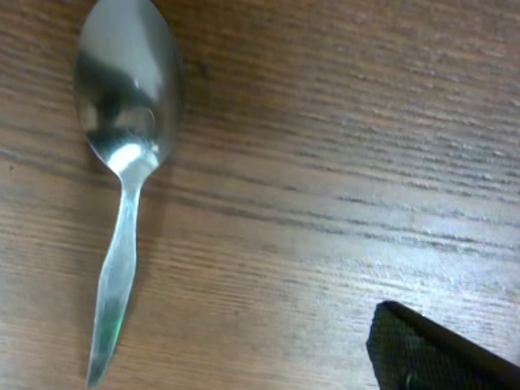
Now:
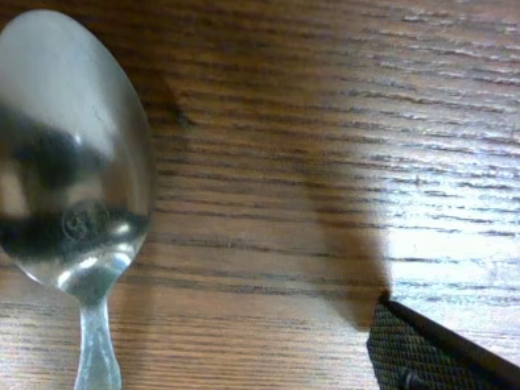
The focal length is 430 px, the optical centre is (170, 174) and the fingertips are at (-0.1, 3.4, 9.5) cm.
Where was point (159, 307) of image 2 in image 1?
[168, 221]
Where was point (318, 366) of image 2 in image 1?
[282, 288]
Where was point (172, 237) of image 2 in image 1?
[185, 162]
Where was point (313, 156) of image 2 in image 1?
[290, 110]
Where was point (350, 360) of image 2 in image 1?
[307, 285]
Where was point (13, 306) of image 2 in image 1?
[59, 208]
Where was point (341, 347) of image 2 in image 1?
[300, 272]
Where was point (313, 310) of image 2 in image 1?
[282, 236]
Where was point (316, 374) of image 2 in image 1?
[279, 296]
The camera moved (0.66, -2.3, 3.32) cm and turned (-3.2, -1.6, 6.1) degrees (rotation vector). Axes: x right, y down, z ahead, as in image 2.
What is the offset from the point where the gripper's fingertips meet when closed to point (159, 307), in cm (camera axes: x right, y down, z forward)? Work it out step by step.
In image 1: (168, 221)
Lens distortion: small
Without the rotation = (168, 221) rotated by (3.2, 1.6, -6.1) degrees = (184, 196)
Shift in y = 196 − 307 = -111 px
Pixels from centre = 196 − 174 = 22 px
Depth = (focal length × move down − pixels from centre × move ahead) / shift = (430 × (-2.3) − 22 × 3.32) / (-111) = (-989 − 73.04) / (-111) = -1062.04 / (-111) = 9.6 cm
Right of the camera = (x − centre x) × depth / focal length = (159 − 170) × 9.6 / 430 = -0.2 cm
Down from the camera = (y − centre y) × depth / focal length = (307 − 174) × 9.6 / 430 = 3.0 cm
From the fingertips = (right, down, depth) − fingertips = (-0.2, 3.0, 9.6) − (-0.1, 3.4, 9.5) = (-0.1, -0.4, 0.1) cm
Would closing now pinch that exact spot? yes
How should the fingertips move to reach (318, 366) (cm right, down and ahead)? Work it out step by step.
In image 1: (282, 288)
Lens distortion: small
Without the rotation = (282, 288) rotated by (3.2, 1.6, -6.1) degrees = (304, 250)
Shift in y = 250 − 366 = -116 px
Pixels from centre = 250 − 174 = 76 px
Depth = (focal length × move down − pixels from centre × move ahead) / shift = (430 × (-2.3) − 76 × 3.32) / (-116) = (-989 − 252.32) / (-116) = -1241.32 / (-116) = 10.7 cm
Right of the camera = (x − centre x) × depth / focal length = (318 − 170) × 10.7 / 430 = 3.7 cm
Down from the camera = (y − centre y) × depth / focal length = (366 − 174) × 10.7 / 430 = 4.8 cm
From the fingertips = (right, down, depth) − fingertips = (3.7, 4.8, 10.7) − (-0.1, 3.4, 9.5) = (3.8, 1.4, 1.2) cm
Would closing now pinch that exact spot? maybe
